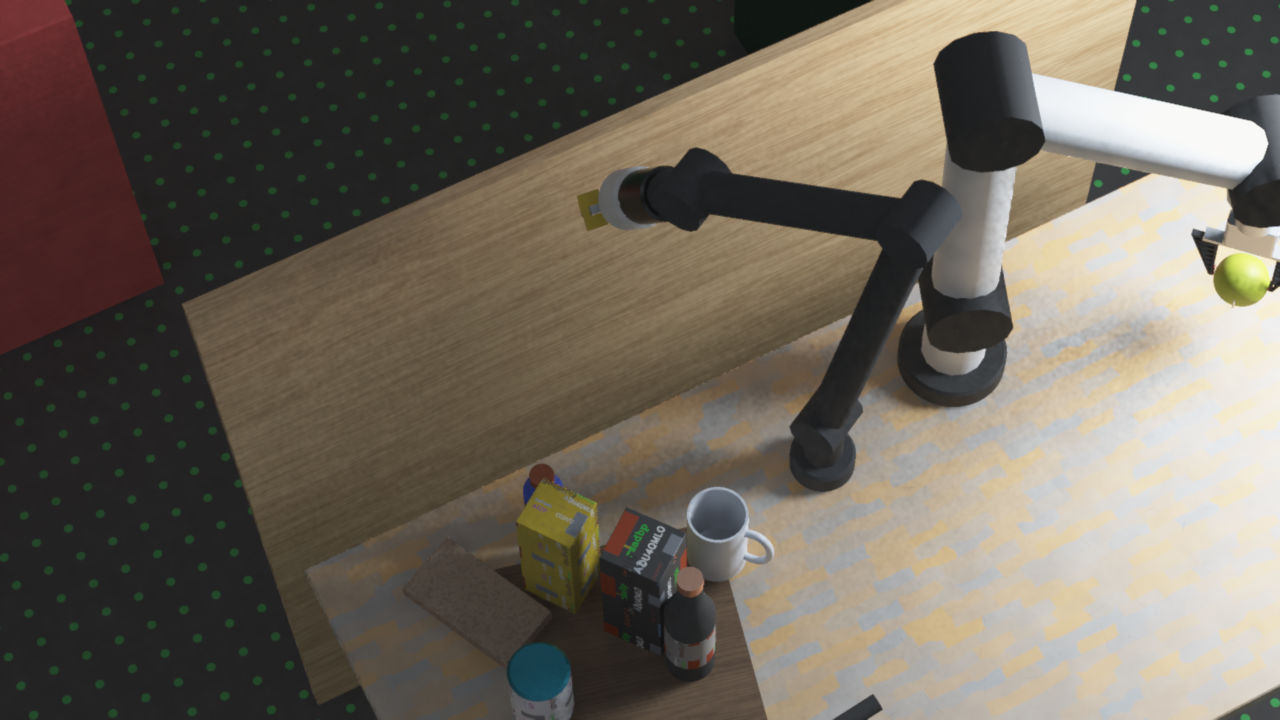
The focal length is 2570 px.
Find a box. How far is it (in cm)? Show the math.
Location: (476, 602)
Endpoints: (424, 564), (530, 642)
Size in the image = √((530 − 424)² + (642 − 564)²) = 132 px
Actual size ≈ 16.6 cm
Distance = focal length × actual size ÷ size in the image = 2570 × 16.6 ÷ 132 = 323.2 cm
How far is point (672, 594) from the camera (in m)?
3.00
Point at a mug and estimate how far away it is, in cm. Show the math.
Location: (721, 535)
Endpoints: (703, 490), (738, 572)
Size in the image = √((738 − 703)² + (572 − 490)²) = 89 px
Actual size ≈ 11.1 cm
Distance = focal length × actual size ÷ size in the image = 2570 × 11.1 ÷ 89 = 320.5 cm
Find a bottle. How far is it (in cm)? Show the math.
Location: (689, 628)
Endpoints: (664, 624), (715, 624)
Size in the image = 715 − 664 = 51 px
Actual size ≈ 5.9 cm
Distance = focal length × actual size ÷ size in the image = 2570 × 5.9 ÷ 51 = 297.3 cm
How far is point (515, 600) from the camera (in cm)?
310.3
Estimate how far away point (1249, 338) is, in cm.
329.1
